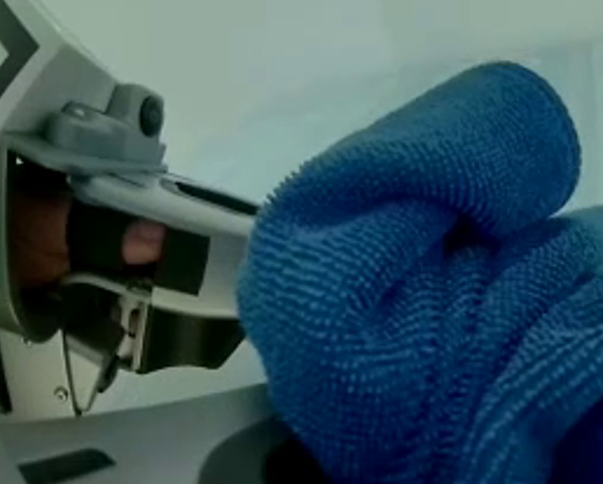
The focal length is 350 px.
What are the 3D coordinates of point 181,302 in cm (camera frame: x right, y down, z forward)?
(-4.7, 2.4, 14.8)

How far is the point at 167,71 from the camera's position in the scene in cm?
95.2

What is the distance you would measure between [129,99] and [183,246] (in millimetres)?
75

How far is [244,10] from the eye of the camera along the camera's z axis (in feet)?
2.293

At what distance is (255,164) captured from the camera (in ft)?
1.903

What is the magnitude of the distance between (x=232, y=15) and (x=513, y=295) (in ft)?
2.822

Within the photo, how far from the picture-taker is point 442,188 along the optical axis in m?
0.060

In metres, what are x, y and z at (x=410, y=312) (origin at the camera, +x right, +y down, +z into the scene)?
(0.019, 0.013, 0.064)

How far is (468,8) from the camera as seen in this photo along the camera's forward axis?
16.13 inches

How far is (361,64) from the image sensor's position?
614mm

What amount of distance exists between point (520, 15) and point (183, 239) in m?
0.514

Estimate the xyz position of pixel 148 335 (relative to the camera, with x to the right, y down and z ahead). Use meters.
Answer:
(-0.079, 0.047, 0.191)

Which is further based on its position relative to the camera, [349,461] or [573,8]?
[573,8]

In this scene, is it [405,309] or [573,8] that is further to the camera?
[573,8]

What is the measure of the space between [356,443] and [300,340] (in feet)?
0.075

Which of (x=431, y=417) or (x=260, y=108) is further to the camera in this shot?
(x=260, y=108)

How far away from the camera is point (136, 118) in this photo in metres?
0.167

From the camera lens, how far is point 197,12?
31.01 inches

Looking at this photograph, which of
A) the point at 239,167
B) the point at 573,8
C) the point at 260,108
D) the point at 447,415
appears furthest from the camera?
the point at 260,108

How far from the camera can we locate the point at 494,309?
0.060 metres

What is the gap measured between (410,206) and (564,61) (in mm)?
432

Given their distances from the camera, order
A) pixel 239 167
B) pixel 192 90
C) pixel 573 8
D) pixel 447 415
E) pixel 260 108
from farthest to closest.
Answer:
pixel 192 90 → pixel 260 108 → pixel 239 167 → pixel 573 8 → pixel 447 415

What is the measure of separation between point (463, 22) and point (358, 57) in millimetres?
221
